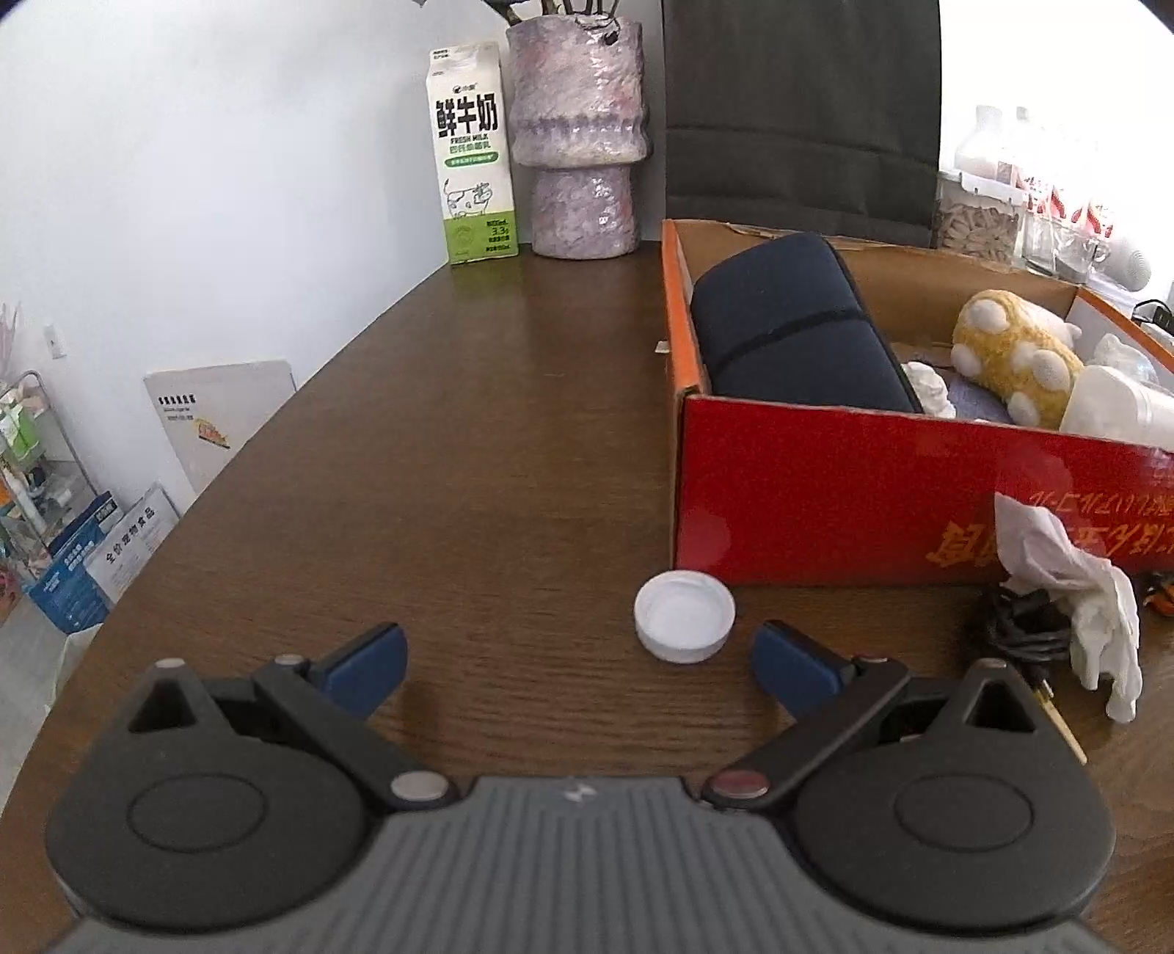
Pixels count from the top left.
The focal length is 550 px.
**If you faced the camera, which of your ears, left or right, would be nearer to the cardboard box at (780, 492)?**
left

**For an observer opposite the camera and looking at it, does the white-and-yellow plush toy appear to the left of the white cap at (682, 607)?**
yes

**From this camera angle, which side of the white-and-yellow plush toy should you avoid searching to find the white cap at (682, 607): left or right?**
right

